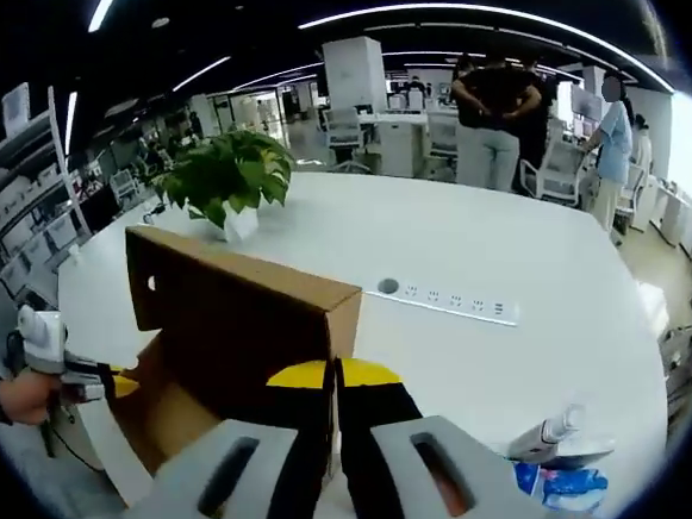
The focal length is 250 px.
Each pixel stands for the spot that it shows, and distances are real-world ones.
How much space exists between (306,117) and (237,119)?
5.813ft

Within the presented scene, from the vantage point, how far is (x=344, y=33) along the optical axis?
360.5 cm

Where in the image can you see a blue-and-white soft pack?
(565, 486)

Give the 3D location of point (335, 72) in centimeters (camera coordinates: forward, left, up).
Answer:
(414.5, 17.1, 387.0)

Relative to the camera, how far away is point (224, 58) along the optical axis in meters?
3.544

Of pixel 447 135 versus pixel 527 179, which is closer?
pixel 527 179

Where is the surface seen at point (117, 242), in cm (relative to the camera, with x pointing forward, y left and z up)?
(78.6, 103.3, 6.6)

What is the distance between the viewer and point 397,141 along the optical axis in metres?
2.697

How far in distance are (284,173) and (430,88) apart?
552.7cm

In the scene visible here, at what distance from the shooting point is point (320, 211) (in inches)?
28.78

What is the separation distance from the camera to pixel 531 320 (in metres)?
0.338

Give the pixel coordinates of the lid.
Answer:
(237, 312)

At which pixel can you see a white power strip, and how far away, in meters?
[447,304], 0.403 meters

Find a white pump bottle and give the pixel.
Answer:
(553, 435)

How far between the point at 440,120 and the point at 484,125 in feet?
3.391

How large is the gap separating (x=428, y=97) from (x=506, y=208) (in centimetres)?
500.7

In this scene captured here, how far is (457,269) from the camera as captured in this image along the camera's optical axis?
469mm

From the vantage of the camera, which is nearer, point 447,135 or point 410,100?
point 447,135

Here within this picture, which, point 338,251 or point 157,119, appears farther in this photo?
point 157,119

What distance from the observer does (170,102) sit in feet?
12.804

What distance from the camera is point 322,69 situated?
440.3cm
